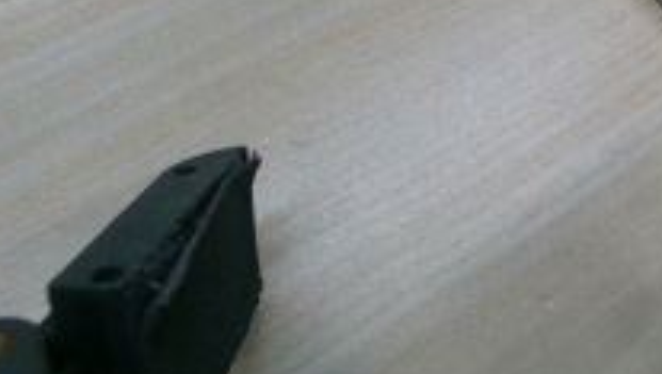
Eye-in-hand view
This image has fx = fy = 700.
depth from camera for pixel <103, 171>
I need it in cm. Tell me briefly. It's roughly 12.0 centimetres from the lens.
How far off is pixel <126, 46> from whoever took this picture? I need it in cm. Tell me briefly. It's roughly 12.8 centimetres from the lens.
Work out how far pixel <7, 289> is from the camera's viewpoint. I need it in cm. Tell me briefly. It's about 11.3 centimetres away.
Estimate how far from the lens pixel <391, 148> is. I need it in cm. Tell me briefly. Roughly 12.1 centimetres.
What distance is there between pixel <490, 270> and pixel <235, 71>? I need it in cm. Tell me briefly. Around 5.7 centimetres, point to point.
Along the viewing direction, how far away is pixel <490, 270>? I need it in cm. Tell me briefly. Depth: 11.3 centimetres.
How far does the camera sit from pixel <129, 321>? I need it in cm. Tell me briefly. Looks like 6.5 centimetres.
